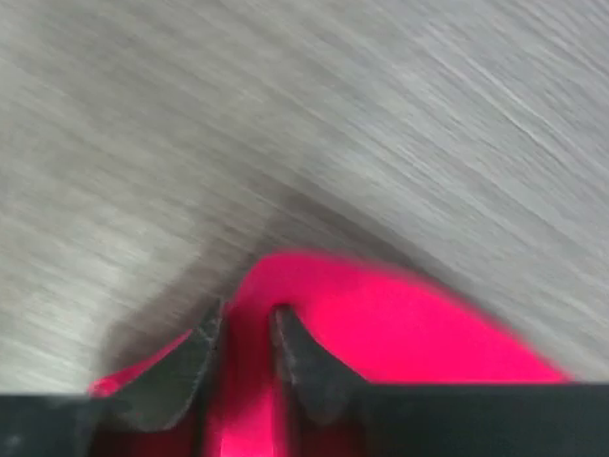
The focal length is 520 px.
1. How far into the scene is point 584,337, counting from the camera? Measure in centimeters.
26.2 cm
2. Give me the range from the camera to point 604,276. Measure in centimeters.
25.1 cm
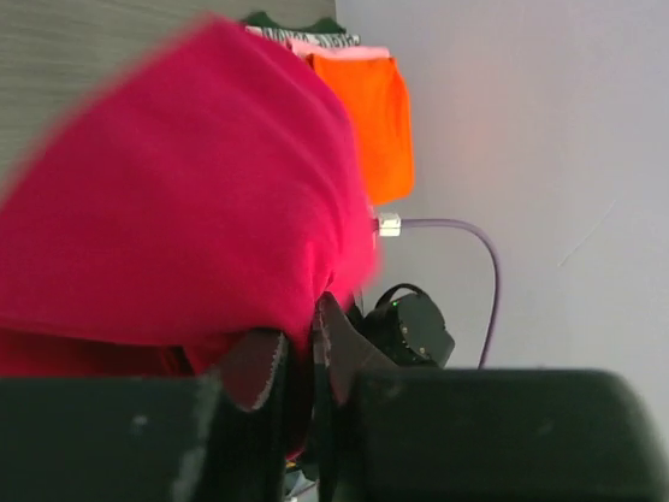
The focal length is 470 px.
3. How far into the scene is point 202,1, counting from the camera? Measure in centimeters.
54.0 cm
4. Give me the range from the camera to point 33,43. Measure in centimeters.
39.2 cm
